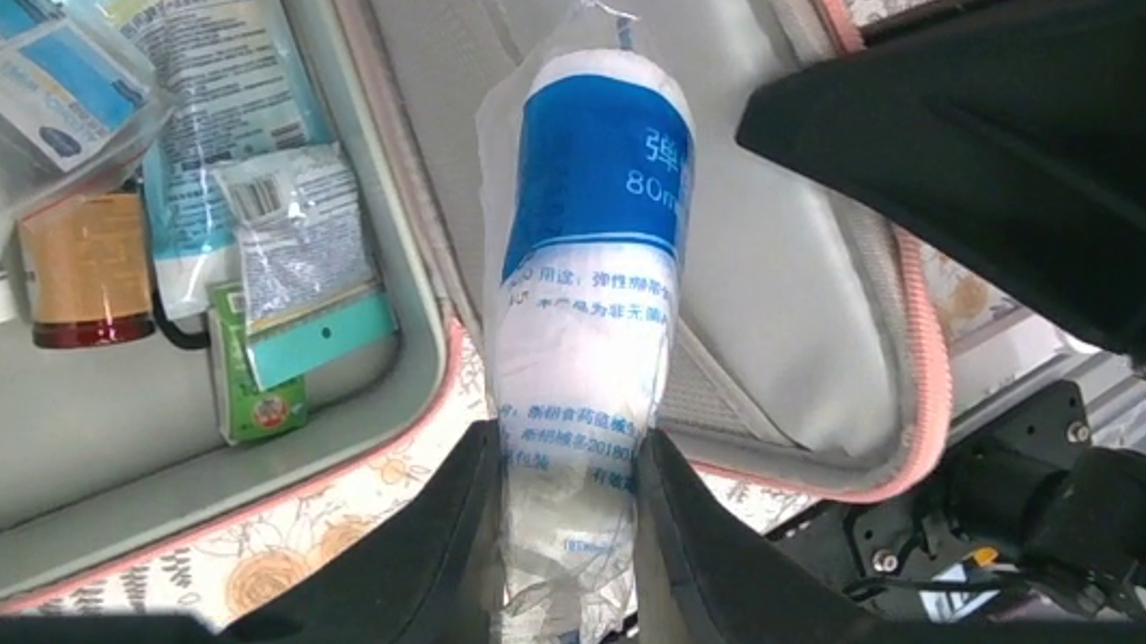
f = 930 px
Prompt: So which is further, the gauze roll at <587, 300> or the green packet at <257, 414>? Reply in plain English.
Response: Of the gauze roll at <587, 300> and the green packet at <257, 414>, the more remote from the camera is the green packet.

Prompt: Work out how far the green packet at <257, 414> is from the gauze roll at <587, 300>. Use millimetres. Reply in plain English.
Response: Going straight from the green packet at <257, 414> to the gauze roll at <587, 300> covers 302 millimetres.

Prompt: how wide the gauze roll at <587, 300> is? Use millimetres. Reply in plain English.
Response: The gauze roll at <587, 300> has a width of 28 millimetres.

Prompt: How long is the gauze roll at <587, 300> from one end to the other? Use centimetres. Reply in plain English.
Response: The longest measurement of the gauze roll at <587, 300> is around 10.0 centimetres.

